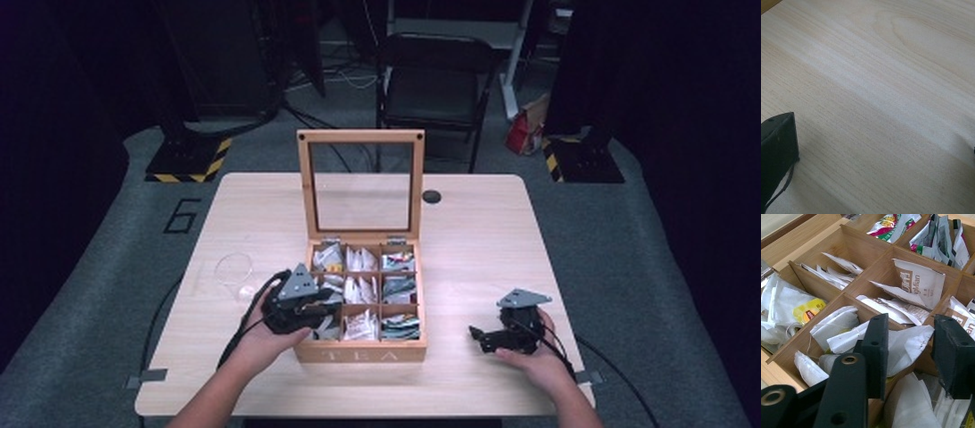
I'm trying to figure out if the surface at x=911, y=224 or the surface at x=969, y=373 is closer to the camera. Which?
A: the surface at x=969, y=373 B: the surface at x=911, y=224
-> A
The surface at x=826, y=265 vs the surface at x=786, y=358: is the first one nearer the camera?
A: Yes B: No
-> B
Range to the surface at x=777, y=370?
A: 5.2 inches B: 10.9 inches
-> A
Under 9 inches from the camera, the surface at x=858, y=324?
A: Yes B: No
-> A
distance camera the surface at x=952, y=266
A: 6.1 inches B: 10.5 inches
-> A
